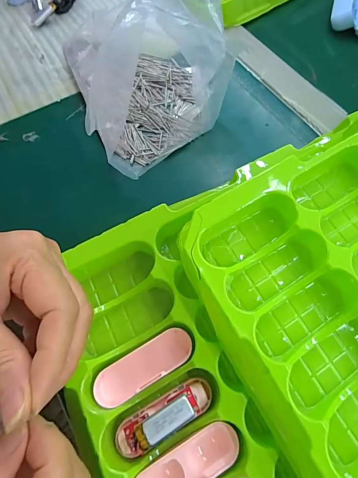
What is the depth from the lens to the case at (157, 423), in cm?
18.4
